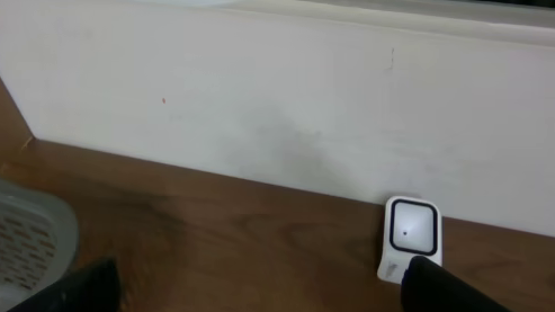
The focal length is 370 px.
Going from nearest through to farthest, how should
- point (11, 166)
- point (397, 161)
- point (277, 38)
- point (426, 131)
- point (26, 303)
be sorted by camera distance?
point (26, 303), point (277, 38), point (426, 131), point (397, 161), point (11, 166)

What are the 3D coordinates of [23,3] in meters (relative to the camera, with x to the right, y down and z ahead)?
(-0.408, -0.244, 0.554)

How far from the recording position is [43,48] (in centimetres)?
61.1

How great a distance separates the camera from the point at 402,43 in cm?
48.6

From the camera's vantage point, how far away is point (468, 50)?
0.476 metres

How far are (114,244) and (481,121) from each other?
2.057 ft

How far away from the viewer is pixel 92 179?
2.387 feet

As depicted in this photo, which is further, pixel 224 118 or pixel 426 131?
pixel 224 118

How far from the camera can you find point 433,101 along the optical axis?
539 millimetres

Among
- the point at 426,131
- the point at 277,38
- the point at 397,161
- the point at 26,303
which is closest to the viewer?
the point at 26,303

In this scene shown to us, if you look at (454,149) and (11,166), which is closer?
(454,149)

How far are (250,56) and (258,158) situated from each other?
0.217 m

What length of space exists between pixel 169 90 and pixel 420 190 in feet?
1.579

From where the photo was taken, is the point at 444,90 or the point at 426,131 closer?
the point at 444,90

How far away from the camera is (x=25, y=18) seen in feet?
1.877

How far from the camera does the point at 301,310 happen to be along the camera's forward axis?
22.63 inches

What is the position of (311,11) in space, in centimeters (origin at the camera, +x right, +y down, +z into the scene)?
(4.5, -19.2, 48.4)

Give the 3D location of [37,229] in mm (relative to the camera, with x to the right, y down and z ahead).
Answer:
(-251, 77, 369)

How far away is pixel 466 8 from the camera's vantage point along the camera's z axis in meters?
0.476

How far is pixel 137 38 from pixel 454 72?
0.468 m

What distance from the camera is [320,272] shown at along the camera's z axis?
2.033 feet

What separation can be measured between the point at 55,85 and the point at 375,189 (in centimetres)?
63.8

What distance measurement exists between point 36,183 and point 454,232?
0.817 m
